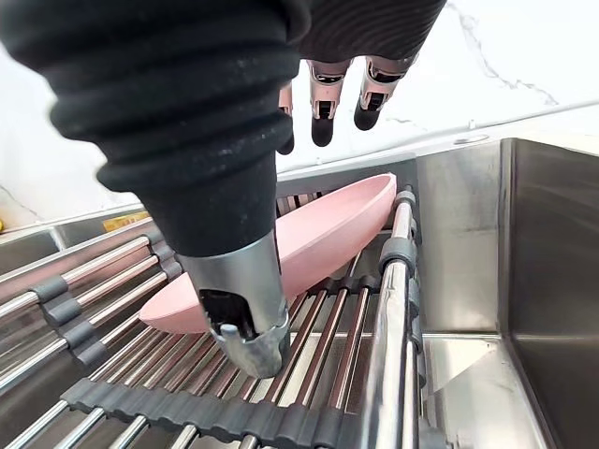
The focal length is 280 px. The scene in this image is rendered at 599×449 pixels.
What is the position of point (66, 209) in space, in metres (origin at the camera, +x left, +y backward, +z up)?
(0.494, -0.619, 0.059)

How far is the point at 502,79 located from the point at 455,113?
5.5 centimetres

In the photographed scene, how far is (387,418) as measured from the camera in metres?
0.059

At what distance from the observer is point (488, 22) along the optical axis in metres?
0.279

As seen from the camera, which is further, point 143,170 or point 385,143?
point 385,143

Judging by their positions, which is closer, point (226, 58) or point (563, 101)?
point (226, 58)

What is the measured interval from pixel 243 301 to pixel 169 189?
0.130 feet

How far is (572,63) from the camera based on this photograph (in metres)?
0.286

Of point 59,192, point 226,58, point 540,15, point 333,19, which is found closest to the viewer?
point 226,58

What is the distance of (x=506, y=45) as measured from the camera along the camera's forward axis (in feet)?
0.943

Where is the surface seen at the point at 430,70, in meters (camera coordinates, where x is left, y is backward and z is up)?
(-0.150, -0.304, 0.178)

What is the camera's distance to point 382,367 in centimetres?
7.0

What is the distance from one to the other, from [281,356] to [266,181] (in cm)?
5.9

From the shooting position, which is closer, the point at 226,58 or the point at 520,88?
the point at 226,58

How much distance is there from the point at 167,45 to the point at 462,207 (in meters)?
0.256

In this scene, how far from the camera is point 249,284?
0.072 m

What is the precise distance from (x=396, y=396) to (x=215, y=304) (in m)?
0.049

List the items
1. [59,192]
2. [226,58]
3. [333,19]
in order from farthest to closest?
[59,192]
[333,19]
[226,58]

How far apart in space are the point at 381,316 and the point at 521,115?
35.8cm

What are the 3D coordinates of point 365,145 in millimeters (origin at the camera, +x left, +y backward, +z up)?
(-92, -354, 114)

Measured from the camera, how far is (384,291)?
0.105 m

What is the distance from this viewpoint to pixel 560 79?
294 mm

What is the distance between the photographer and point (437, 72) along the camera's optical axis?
0.997 ft
